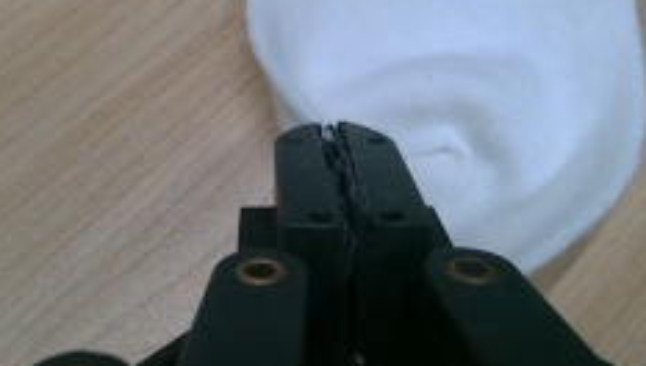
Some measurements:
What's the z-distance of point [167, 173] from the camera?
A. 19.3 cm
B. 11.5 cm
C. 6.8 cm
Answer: B
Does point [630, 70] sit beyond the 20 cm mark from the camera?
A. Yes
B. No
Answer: B
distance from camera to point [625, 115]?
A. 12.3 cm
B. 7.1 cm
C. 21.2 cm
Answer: A
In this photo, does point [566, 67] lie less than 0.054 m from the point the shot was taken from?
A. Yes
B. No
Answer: B
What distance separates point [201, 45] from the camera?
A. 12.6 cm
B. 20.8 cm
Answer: A
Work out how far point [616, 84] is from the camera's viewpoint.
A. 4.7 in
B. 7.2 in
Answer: A
